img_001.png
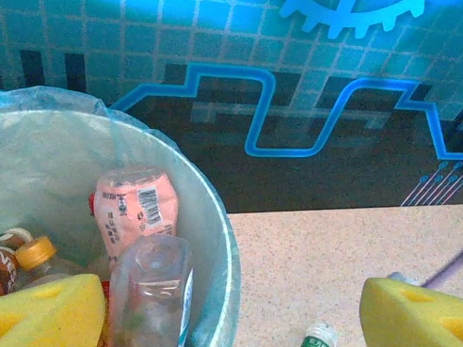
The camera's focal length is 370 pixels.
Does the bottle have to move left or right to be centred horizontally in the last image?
right

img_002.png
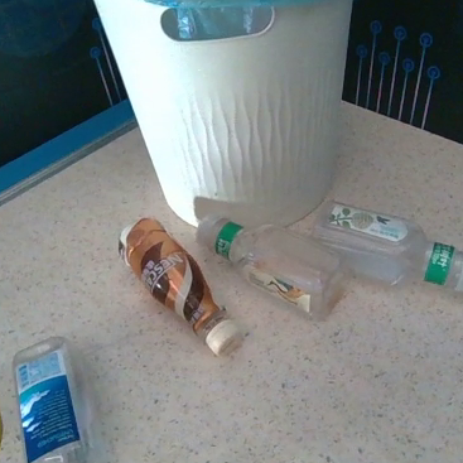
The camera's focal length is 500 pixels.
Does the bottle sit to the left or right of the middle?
left

